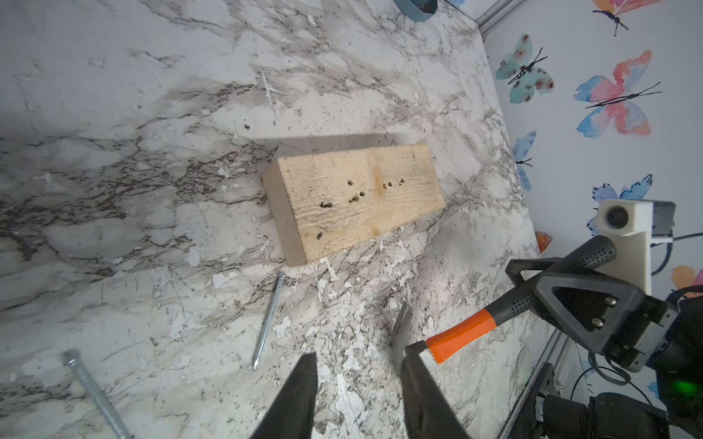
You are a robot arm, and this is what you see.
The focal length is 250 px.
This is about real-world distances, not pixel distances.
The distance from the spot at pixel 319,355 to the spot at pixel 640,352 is 256 millimeters.
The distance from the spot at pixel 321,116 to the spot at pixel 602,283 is 293 millimeters.
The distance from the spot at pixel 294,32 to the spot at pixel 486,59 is 532 millimeters.
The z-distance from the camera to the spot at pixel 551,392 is 471 millimeters.
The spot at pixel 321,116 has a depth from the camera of 264 millimeters.
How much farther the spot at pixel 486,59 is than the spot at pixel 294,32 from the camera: 329 millimeters.
